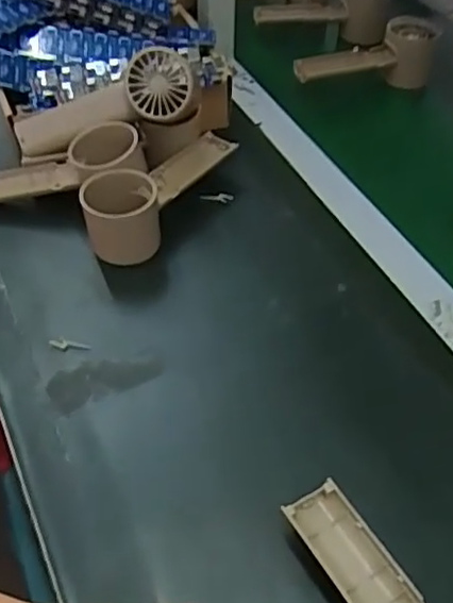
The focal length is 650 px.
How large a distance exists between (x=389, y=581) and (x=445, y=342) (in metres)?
0.200

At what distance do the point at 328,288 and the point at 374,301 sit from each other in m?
0.037

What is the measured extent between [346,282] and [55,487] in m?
0.261

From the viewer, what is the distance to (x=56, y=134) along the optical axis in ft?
1.884

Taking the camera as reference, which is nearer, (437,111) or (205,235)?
(205,235)

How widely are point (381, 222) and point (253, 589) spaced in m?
0.342

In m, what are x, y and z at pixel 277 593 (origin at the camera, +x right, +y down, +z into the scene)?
(0.028, 0.164, 0.352)

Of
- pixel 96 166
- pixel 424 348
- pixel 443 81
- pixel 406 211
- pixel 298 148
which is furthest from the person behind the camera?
pixel 406 211

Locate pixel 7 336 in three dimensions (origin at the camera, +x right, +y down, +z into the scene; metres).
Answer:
(-0.157, 0.026, 0.478)

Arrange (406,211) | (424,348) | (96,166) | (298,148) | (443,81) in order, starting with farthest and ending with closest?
(406,211)
(443,81)
(298,148)
(96,166)
(424,348)

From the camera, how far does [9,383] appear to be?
0.452 meters

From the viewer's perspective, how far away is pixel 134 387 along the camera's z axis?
445 mm

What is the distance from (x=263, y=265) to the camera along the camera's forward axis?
1.705 feet

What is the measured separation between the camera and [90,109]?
570mm

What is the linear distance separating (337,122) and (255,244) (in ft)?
1.033

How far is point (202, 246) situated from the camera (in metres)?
0.543

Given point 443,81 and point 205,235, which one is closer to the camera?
point 205,235

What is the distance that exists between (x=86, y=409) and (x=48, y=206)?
20.9cm

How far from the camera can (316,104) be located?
2.547 ft

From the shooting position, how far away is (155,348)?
1.537 ft

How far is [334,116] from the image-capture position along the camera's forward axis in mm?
780

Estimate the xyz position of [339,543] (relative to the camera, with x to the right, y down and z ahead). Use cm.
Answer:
(6.2, 13.3, 34.4)
